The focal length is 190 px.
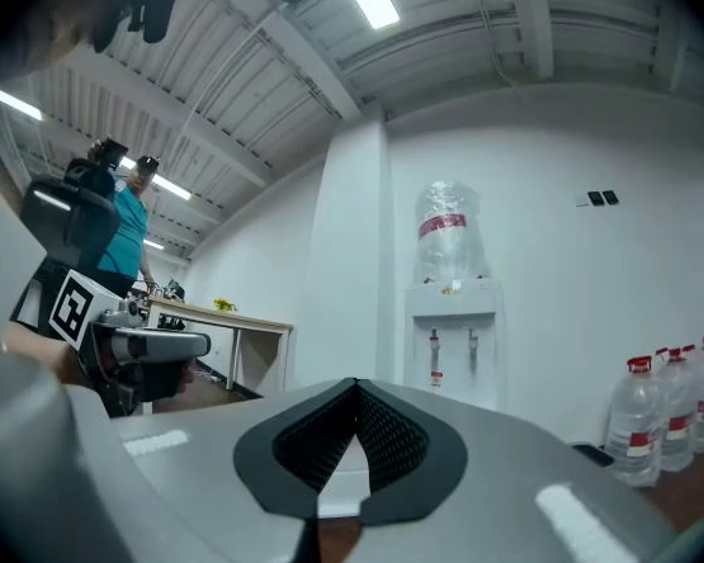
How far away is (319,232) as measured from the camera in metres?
1.28

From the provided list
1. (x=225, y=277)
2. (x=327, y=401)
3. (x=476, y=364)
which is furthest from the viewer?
(x=225, y=277)

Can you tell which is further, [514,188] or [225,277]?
[225,277]

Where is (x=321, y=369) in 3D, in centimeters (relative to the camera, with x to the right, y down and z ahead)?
(-16.2, 46.2, 93.4)

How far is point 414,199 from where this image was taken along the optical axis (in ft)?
4.06

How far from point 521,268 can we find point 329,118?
8.009ft

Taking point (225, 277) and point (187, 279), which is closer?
point (225, 277)

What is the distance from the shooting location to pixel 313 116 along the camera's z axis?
182.5 cm

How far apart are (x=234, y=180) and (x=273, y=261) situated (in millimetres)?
2058

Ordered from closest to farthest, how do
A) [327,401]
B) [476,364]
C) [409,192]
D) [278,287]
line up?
[327,401], [476,364], [409,192], [278,287]

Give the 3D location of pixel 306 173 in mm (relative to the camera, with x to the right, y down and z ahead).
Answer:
(-580, -1368, 2197)

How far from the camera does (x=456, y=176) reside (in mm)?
1107

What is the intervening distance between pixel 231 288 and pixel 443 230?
265.3cm

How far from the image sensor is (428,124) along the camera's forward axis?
1.37 meters

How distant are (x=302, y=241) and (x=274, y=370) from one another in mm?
1186

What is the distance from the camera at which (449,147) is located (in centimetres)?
119.2

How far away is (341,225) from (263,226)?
1.66 m

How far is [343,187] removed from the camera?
1308 mm

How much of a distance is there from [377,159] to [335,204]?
0.45 meters

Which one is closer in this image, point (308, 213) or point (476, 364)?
point (476, 364)

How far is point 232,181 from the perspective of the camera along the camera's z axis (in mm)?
2770

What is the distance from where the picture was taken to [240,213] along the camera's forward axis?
300.1cm

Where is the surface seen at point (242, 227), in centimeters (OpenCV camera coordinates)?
(-174.2, -86.8, 277.0)
